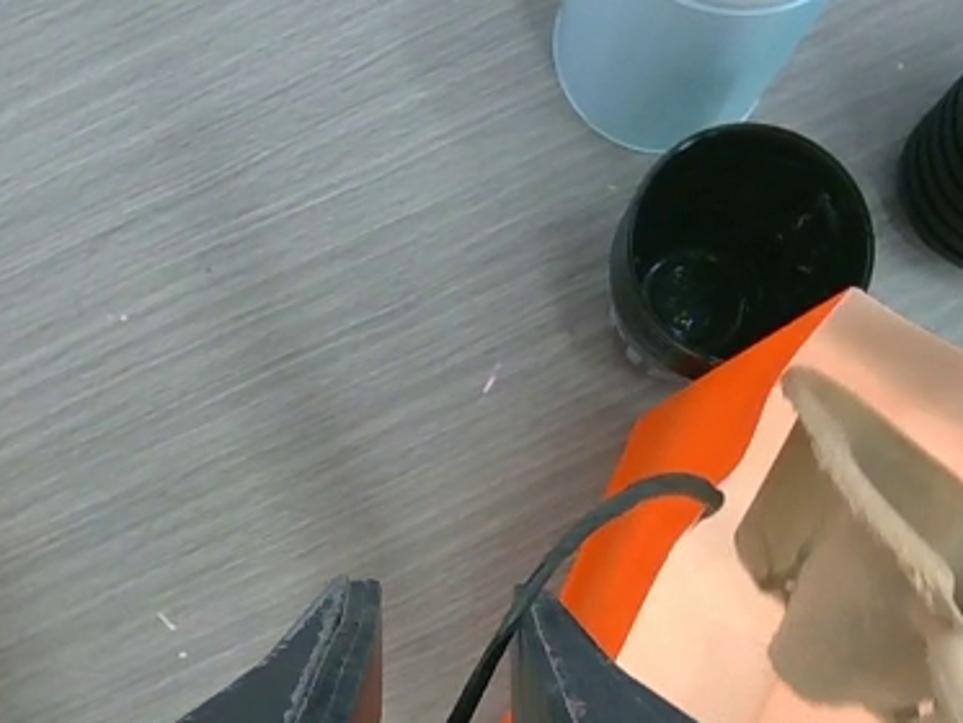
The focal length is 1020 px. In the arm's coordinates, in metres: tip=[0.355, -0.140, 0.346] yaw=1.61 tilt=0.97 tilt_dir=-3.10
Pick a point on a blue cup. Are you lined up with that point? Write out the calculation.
Blue cup: at (672, 45)
Where the gripper would land if lowered straight down: (448, 577)
Gap right in the picture ≈ 0.086 m
Gap up in the picture ≈ 0.203 m
Picture right, in the arm's axes = (cos(yaw), sin(yaw)) = (cos(1.61), sin(1.61)) = (-0.039, 0.999)
Picture up, in the arm's axes = (-sin(yaw), cos(yaw)) = (-0.999, -0.039)
Move = gap right × picture right + gap up × picture up = 0.086 × (-0.039, 0.999) + 0.203 × (-0.999, -0.039) = (-0.206, 0.078) m
Goal = tip + move = (0.355, -0.140) + (-0.206, 0.078) = (0.149, -0.062) m
Length of the move = √((-0.206)² + 0.078²) = 0.220 m
Lined up (within 0.02 m)? 0.220 ≥ 0.02, so no
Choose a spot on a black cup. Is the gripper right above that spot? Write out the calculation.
Black cup: at (747, 231)
Where the gripper would land if lowered straight down: (448, 577)
Gap right in the picture ≈ 0.122 m
Gap up in the picture ≈ 0.140 m
Picture right, in the arm's axes = (cos(yaw), sin(yaw)) = (cos(1.61), sin(1.61)) = (-0.039, 0.999)
Picture up, in the arm's axes = (-sin(yaw), cos(yaw)) = (-0.999, -0.039)
Move = gap right × picture right + gap up × picture up = 0.122 × (-0.039, 0.999) + 0.140 × (-0.999, -0.039) = (-0.145, 0.116) m
Goal = tip + move = (0.355, -0.140) + (-0.145, 0.116) = (0.210, -0.024) m
Length of the move = √((-0.145)² + 0.116²) = 0.186 m
Lined up (within 0.02 m)? 0.186 ≥ 0.02, so no
